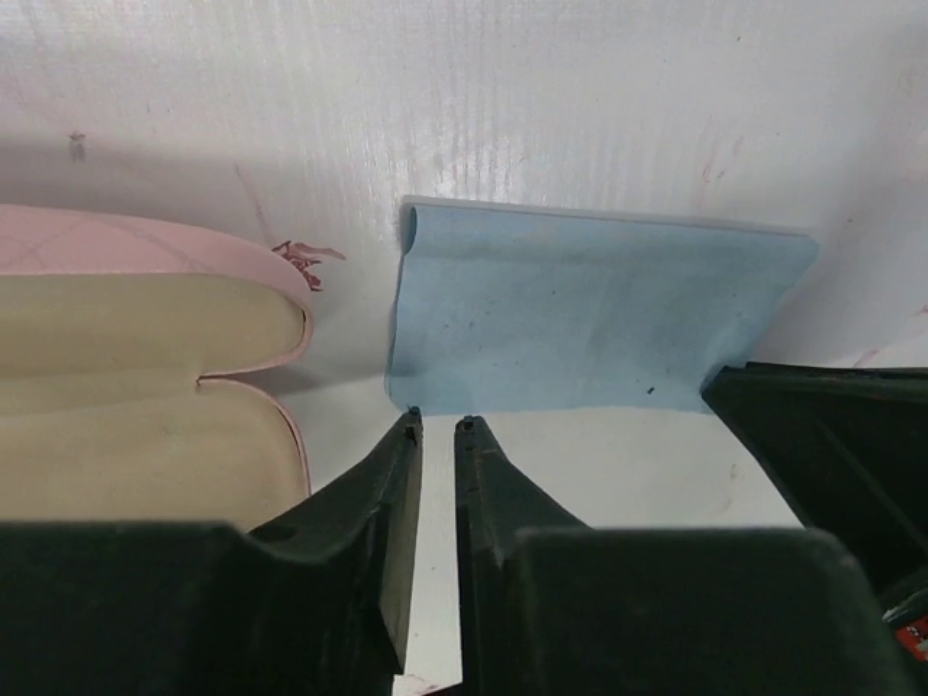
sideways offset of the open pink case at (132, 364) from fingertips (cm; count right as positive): -7
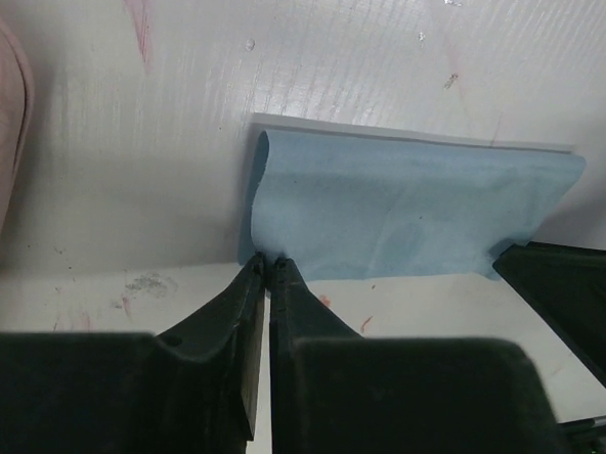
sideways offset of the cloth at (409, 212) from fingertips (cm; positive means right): 6
